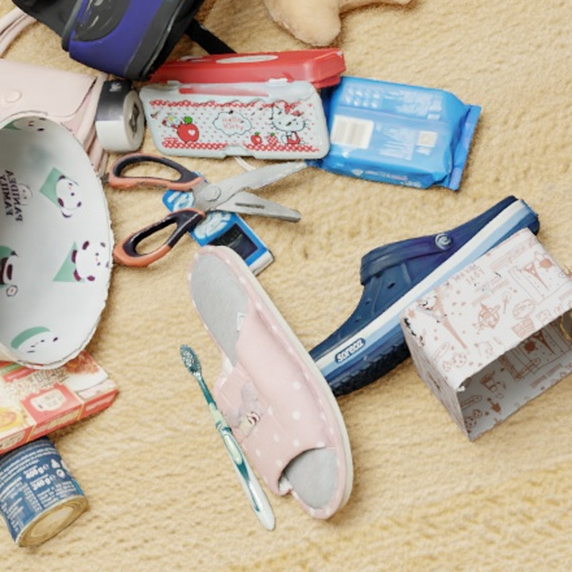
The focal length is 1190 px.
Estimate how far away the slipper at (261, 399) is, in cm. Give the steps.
Edge pixels: (197, 254), (335, 513)
Physical size parallel to the image plane: about 26.0 cm
Size in pixels = sqrt((335 - 197)^2 + (513 - 254)^2) = 293 px
Distance from the camera = focal length * physical size / size in pixels = 1190 * 26.0 / 293 = 105.6 cm
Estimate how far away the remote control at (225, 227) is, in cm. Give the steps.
Edge pixels: (161, 201), (274, 256)
Physical size parallel to the image plane: about 12.2 cm
Size in pixels = sqrt((274 - 161)^2 + (256 - 201)^2) = 126 px
Distance from the camera = focal length * physical size / size in pixels = 1190 * 12.2 / 126 = 115.2 cm
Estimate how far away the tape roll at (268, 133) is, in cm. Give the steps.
Edge pixels: (224, 130), (313, 130)
Physical size parallel to the image plane: about 8.9 cm
Size in pixels = 313 - 224 = 89 px
Distance from the camera = focal length * physical size / size in pixels = 1190 * 8.9 / 89 = 119.0 cm
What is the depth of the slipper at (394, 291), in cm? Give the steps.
Edge pixels: (325, 380), (517, 197)
Physical size parallel to the image plane: about 23.5 cm
Size in pixels = sqrt((517 - 325)^2 + (380 - 197)^2) = 265 px
Distance from the camera = focal length * physical size / size in pixels = 1190 * 23.5 / 265 = 105.5 cm
